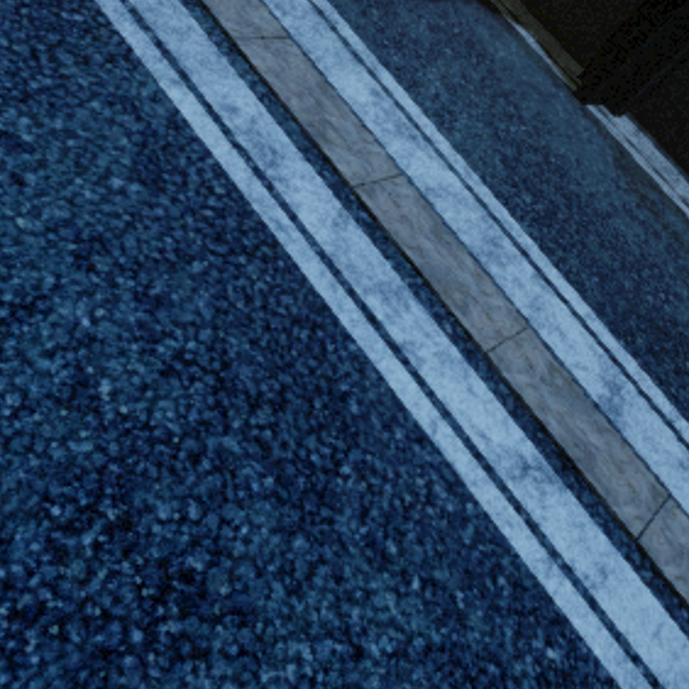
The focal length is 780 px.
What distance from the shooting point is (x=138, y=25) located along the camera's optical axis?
4.44m

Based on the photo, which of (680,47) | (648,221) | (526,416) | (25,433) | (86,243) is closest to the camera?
(25,433)

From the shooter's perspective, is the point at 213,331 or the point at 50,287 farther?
the point at 213,331

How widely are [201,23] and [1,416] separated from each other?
3.24 meters

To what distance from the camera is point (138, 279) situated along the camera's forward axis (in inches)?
131

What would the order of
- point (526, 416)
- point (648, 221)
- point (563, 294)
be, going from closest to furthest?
point (526, 416)
point (563, 294)
point (648, 221)

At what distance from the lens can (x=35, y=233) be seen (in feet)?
10.3

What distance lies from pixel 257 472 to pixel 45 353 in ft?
3.13

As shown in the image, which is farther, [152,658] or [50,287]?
[50,287]

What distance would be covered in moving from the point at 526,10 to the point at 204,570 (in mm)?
7752

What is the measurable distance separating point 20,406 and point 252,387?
3.35ft

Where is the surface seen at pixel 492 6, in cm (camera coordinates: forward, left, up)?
(815, -143, 339)

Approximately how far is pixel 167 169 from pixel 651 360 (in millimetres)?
3586

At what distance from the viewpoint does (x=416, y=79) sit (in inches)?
241

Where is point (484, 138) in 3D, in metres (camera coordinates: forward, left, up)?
(6.21, -1.04, 1.58)

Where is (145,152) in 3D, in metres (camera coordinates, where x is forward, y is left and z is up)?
(3.84, 1.01, 0.96)

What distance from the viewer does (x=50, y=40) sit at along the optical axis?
392 cm

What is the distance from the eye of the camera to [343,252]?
4303mm

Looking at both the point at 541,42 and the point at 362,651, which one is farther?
the point at 541,42

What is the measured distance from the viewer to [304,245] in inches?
163

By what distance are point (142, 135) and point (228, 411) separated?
63.2 inches

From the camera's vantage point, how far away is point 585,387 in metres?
4.99

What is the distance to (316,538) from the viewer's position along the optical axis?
310cm
